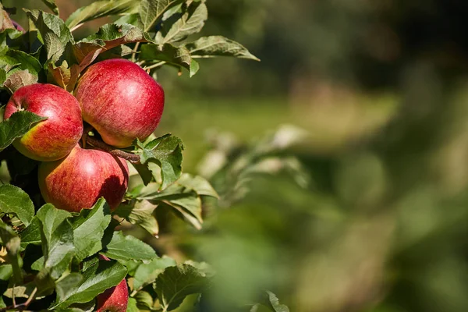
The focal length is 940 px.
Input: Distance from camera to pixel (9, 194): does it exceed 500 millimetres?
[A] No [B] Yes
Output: [B]
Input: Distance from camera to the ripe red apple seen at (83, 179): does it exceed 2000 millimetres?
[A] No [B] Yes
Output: [A]
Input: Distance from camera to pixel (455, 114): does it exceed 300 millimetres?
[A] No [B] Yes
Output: [B]
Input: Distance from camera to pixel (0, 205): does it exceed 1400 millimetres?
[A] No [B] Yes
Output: [A]
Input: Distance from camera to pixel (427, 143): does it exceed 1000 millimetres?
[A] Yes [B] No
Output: [B]
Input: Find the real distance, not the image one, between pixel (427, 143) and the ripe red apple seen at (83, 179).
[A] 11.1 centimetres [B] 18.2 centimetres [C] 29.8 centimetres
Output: [C]
